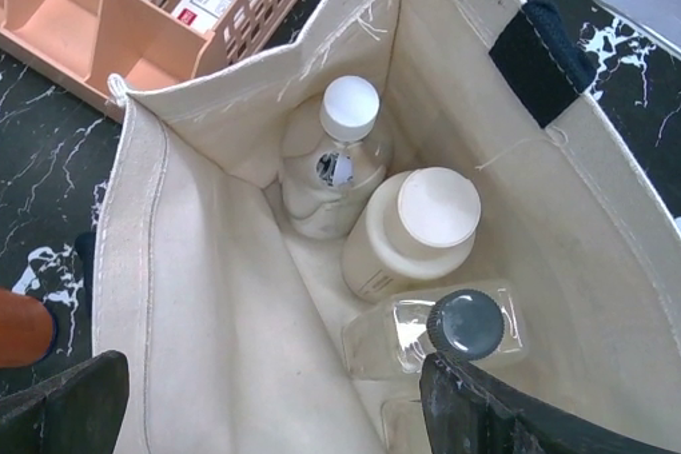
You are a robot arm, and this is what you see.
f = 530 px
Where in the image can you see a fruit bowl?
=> The camera can't see the fruit bowl from here.
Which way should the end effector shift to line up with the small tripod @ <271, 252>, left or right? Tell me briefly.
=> I don't see any small tripod in this image.
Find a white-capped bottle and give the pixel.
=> <330, 156>
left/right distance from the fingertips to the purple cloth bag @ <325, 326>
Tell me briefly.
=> I can't answer that: there isn't a purple cloth bag in the photo.
